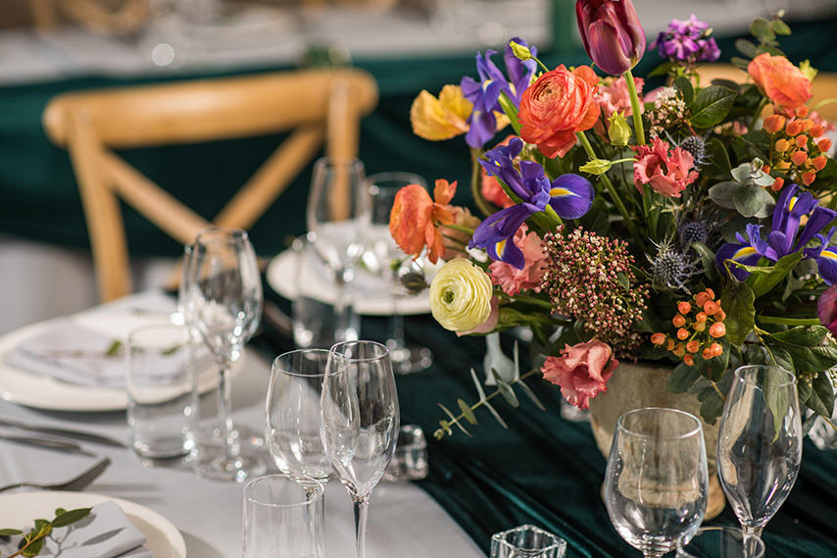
camera to the wine glass @ (x=225, y=334) distance pls 1.32 m or so.
Report the depth value at the cross-back chair @ (x=199, y=122). About 1.97 m.
For this image, is the stone vase less than 2 m away from the camera? Yes
What's the camera's distance to the dinner plate @ (x=326, y=290)? 1.60 m from the camera.
Is the white napkin @ (x=72, y=355) less than 0.8 m from the camera? No
Measure the straight-line distance from the wine glass @ (x=225, y=334) to the stone vase @ (x=651, y=394). Approximately 0.38 m.
